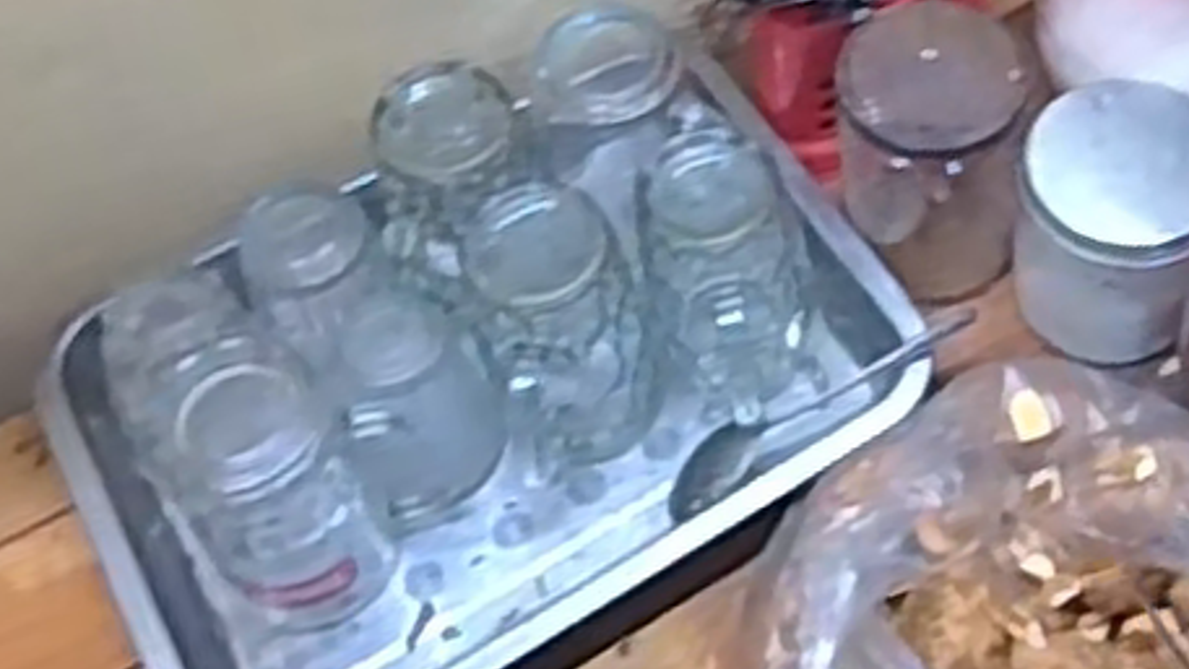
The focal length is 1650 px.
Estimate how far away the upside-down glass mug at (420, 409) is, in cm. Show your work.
Endpoints: (364, 301), (465, 503)
Actual size ~ 9.7 cm
Size in pixels = sqrt((465 - 364)**2 + (503 - 301)**2) = 226 px
Distance from the camera = focal length * actual size / size in pixels = 1650 * 9.7 / 226 = 70.8 cm
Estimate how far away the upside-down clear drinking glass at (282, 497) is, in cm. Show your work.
Endpoints: (212, 373), (331, 628)
Actual size ~ 11.5 cm
Size in pixels = sqrt((331 - 212)**2 + (628 - 373)**2) = 281 px
Distance from the camera = focal length * actual size / size in pixels = 1650 * 11.5 / 281 = 67.5 cm
